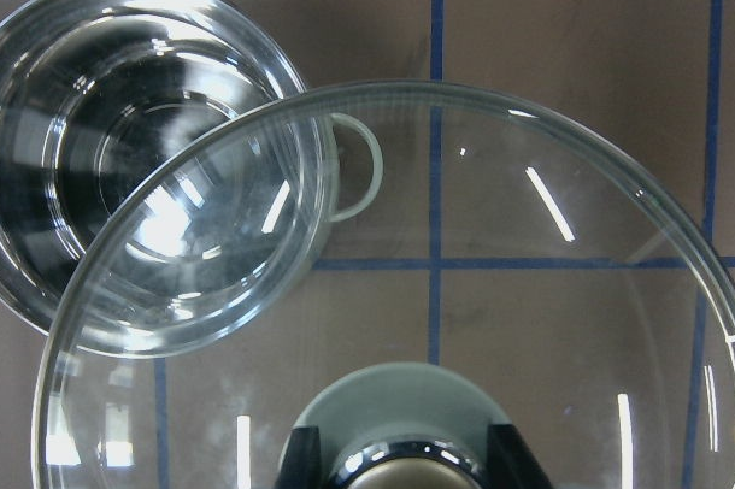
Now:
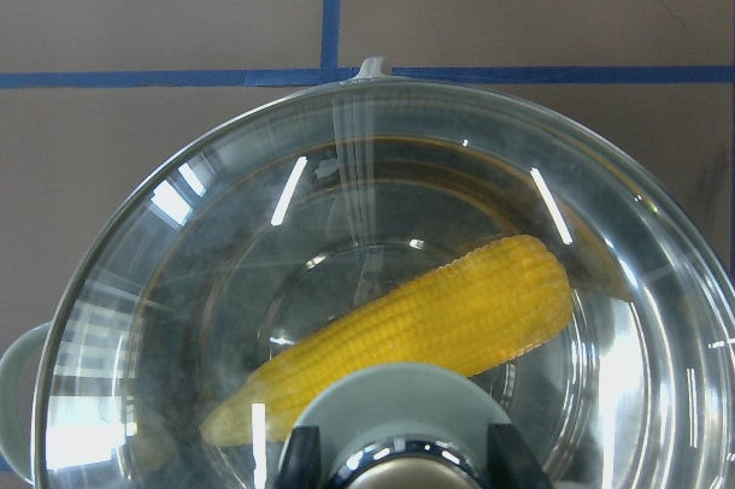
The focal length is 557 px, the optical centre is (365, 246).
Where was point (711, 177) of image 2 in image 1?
[417, 55]
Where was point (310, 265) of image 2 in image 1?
[129, 111]
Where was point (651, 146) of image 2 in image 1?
[375, 33]
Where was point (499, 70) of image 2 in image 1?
out of view
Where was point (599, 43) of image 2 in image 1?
out of view
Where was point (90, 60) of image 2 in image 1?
out of view
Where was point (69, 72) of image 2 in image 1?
out of view
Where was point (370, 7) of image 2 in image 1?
out of view
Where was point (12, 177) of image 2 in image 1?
out of view
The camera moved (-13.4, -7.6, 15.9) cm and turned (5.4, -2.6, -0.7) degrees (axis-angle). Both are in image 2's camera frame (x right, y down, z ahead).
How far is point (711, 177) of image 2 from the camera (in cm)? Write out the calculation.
In image 1: (417, 55)
Lens distortion: small
Corrected for the turn = (417, 55) rotated by (-5.4, 2.6, 0.7) degrees = (443, 112)
Disparity in x = 443 - 711 = -268 px
Pixels from centre = 443 - 365 = 78 px
Depth = (focal length * move right - pixels from centre * move ahead) / disparity = (557 * (-13.4) - 78 * 15.9) / (-268) = (-7463.8 - 1240.2) / (-268) = -8704 / (-268) = 32.5 cm
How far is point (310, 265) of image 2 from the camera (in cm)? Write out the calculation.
In image 1: (129, 111)
Lens distortion: small
Corrected for the turn = (129, 111) rotated by (-5.4, 2.6, 0.7) degrees = (163, 165)
Disparity in x = 163 - 310 = -147 px
Pixels from centre = 163 - 365 = -202 px
Depth = (focal length * move right - pixels from centre * move ahead) / disparity = (557 * (-13.4) - (-202) * 15.9) / (-147) = (-7463.8 - (-3211.8)) / (-147) = -4252 / (-147) = 28.9 cm
